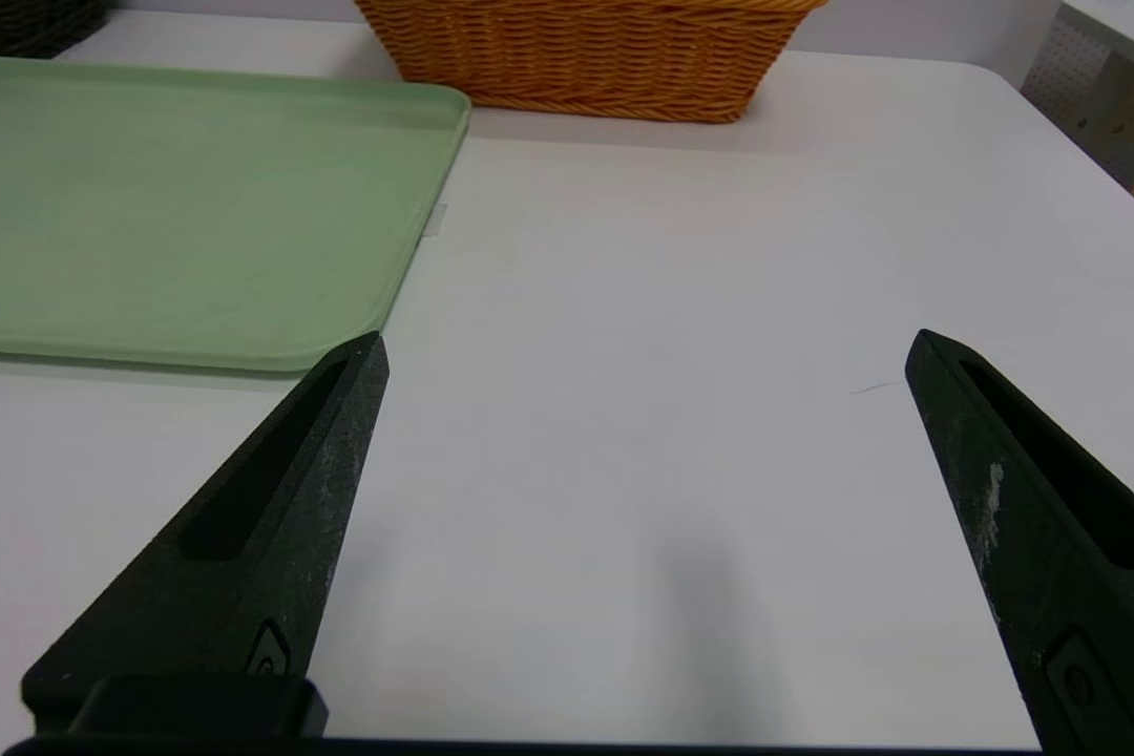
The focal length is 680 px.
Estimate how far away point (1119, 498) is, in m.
0.079
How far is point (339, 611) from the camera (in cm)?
19.0
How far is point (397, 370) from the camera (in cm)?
26.0
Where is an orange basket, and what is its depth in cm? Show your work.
Pixel: (629, 59)
Opposite edges: (395, 61), (773, 61)
Size in pixels = 773 - 395 = 378 px
Actual size: about 23.2 cm
Depth = focal length * actual size / size in pixels = 680 * 23.2 / 378 = 41.7 cm
